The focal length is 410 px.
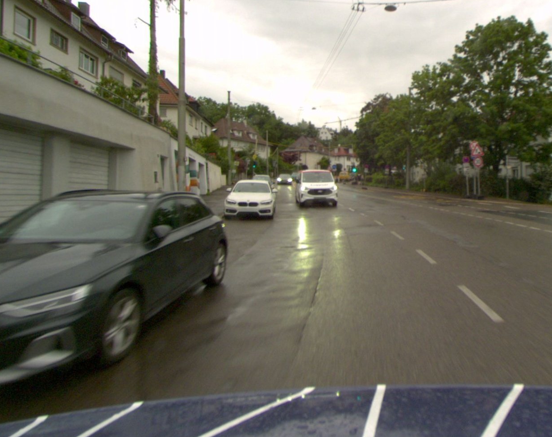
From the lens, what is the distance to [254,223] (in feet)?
49.9

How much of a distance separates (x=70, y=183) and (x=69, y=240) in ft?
24.5

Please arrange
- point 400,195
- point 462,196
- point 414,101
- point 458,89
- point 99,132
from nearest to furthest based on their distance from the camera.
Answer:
point 99,132, point 458,89, point 462,196, point 400,195, point 414,101

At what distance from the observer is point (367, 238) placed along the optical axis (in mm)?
10622

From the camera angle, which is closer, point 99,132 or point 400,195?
point 99,132

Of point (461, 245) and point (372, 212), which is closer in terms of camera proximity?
point (461, 245)

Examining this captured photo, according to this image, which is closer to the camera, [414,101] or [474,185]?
[474,185]

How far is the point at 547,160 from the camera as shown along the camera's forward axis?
2333cm

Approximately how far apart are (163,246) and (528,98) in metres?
26.3

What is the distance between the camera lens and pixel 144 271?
4.63 m

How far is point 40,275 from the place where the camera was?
4.15 m

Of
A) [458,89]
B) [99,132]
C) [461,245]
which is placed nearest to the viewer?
[461,245]

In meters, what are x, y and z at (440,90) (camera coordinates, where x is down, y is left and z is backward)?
(-8.81, -11.32, -25.66)

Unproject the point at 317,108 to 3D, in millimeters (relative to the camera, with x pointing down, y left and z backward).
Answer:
(-11286, -4429, -41509)

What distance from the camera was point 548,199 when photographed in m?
22.9

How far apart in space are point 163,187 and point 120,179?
323cm

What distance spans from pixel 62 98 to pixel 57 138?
3.45 ft

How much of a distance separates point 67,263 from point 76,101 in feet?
28.0

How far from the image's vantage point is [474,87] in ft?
78.4

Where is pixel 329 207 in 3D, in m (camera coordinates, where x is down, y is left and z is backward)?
(-0.52, -2.88, -20.86)

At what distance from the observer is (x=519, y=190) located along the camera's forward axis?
2442cm

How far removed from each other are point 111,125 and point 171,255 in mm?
9716

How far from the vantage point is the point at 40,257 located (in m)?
4.71
